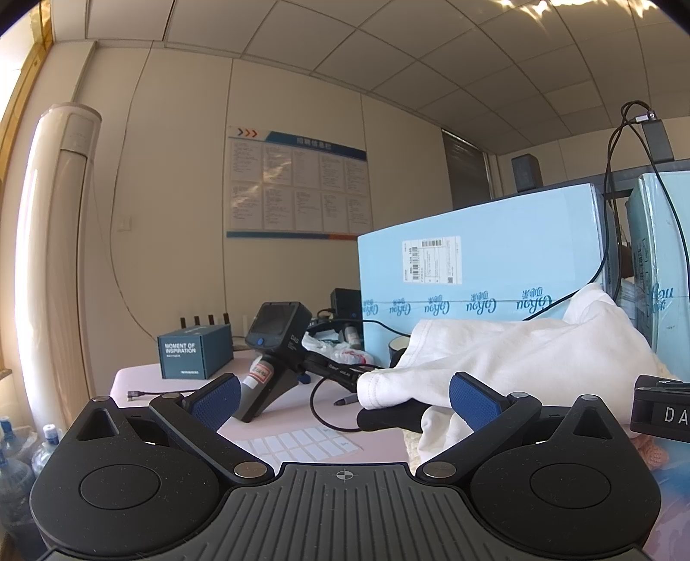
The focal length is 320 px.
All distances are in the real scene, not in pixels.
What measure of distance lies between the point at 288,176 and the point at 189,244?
32.62 inches

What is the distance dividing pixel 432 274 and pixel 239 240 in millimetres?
1624

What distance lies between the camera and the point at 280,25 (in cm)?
153.5

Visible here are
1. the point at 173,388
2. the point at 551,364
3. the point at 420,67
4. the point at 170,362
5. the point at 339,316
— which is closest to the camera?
the point at 551,364

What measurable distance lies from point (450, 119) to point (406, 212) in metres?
1.326

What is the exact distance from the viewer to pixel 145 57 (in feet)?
4.633

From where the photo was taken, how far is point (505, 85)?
220.5 cm

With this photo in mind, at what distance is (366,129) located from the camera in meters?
2.509

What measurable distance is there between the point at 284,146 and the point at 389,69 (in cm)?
111.2

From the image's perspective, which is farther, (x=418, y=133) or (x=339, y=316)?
(x=418, y=133)

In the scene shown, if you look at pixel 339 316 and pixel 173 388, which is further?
pixel 339 316

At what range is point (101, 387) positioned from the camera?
4.423ft

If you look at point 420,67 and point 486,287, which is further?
point 420,67

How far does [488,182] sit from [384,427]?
166.82 inches

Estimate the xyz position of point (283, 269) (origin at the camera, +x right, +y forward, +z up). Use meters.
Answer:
(-0.408, 2.062, 0.181)

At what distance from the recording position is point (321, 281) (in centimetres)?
222.4

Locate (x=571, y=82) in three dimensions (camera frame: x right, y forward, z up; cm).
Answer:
(205.6, 189.5, 196.7)

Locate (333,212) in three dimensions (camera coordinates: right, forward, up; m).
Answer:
(-0.096, 2.298, 0.616)

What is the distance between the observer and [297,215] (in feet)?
6.966

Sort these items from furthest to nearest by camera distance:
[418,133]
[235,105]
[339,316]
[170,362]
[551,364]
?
[418,133] → [235,105] → [339,316] → [170,362] → [551,364]

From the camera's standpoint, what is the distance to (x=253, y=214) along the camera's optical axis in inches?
76.47

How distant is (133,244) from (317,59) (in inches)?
73.16

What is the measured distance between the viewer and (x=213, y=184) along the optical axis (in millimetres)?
1780
